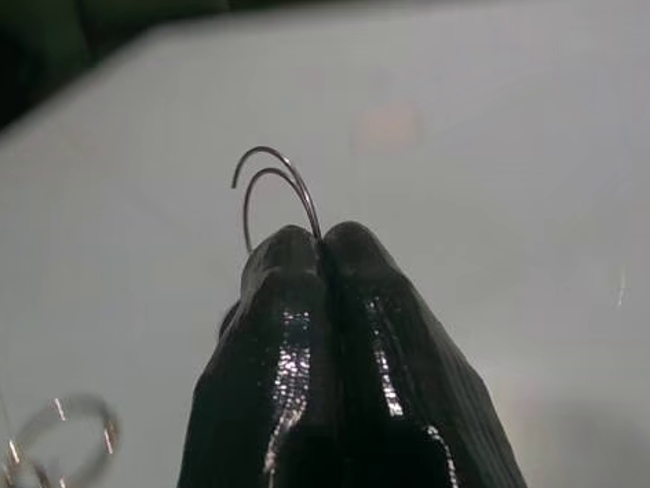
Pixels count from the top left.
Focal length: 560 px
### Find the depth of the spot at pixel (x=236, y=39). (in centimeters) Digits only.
79.6

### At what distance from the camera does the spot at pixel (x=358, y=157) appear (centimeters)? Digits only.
37.1

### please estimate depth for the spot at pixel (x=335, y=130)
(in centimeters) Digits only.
41.7

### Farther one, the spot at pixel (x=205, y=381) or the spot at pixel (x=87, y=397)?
spot at pixel (x=87, y=397)

